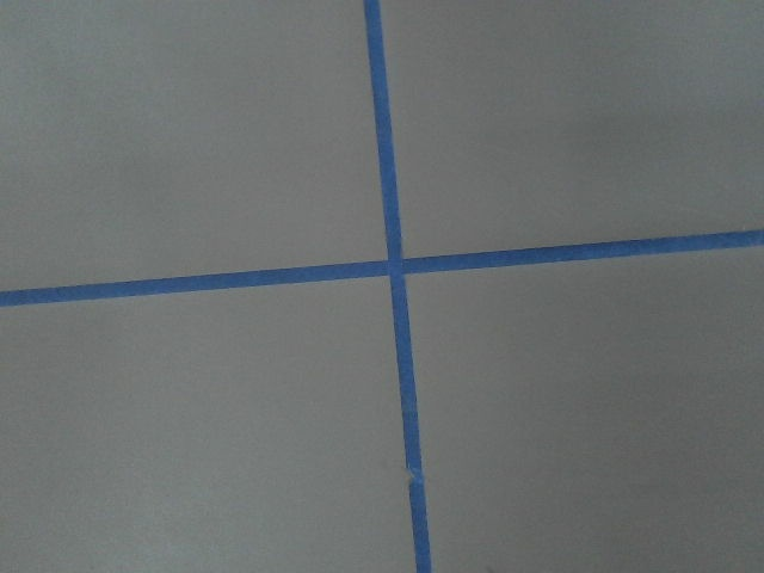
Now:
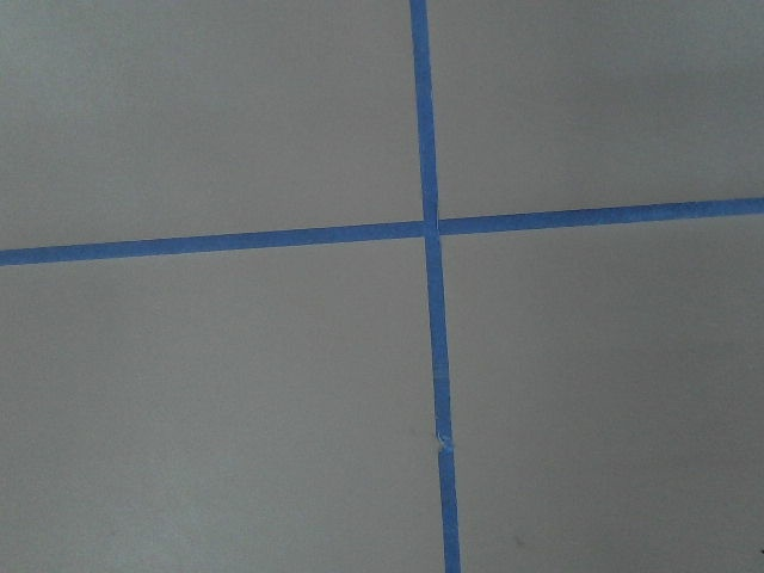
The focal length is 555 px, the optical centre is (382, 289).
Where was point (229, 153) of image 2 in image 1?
[199, 198]
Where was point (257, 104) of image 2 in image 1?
[225, 150]
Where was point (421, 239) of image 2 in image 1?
[386, 278]
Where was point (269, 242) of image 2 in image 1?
[239, 284]
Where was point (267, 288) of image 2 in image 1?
[238, 327]
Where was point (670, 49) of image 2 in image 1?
[622, 91]
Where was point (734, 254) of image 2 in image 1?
[690, 288]
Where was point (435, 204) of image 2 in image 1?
[398, 244]
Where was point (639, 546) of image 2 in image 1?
out of view
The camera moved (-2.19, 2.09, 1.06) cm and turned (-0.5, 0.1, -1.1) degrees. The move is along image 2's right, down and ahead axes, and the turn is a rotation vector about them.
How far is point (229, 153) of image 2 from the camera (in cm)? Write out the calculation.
Match in image 1: (199, 198)
Lens distortion: small
Corrected for the turn = (199, 198) rotated by (0.5, -0.1, 1.1) degrees = (199, 189)
Shift in y = 189 - 153 = 36 px
Pixels from centre = 189 - 289 = -100 px
Depth = (focal length * move down - pixels from centre * move ahead) / shift = (555 * 2.09 - (-100) * 1.06) / 36 = (1159.95 - (-106)) / 36 = 1265.95 / 36 = 35.2 cm
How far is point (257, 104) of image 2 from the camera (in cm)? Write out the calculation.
Match in image 1: (225, 150)
Lens distortion: small
Corrected for the turn = (225, 150) rotated by (0.5, -0.1, 1.1) degrees = (226, 142)
Shift in y = 142 - 104 = 38 px
Pixels from centre = 142 - 289 = -147 px
Depth = (focal length * move down - pixels from centre * move ahead) / shift = (555 * 2.09 - (-147) * 1.06) / 38 = (1159.95 - (-155.82)) / 38 = 1315.77 / 38 = 34.6 cm
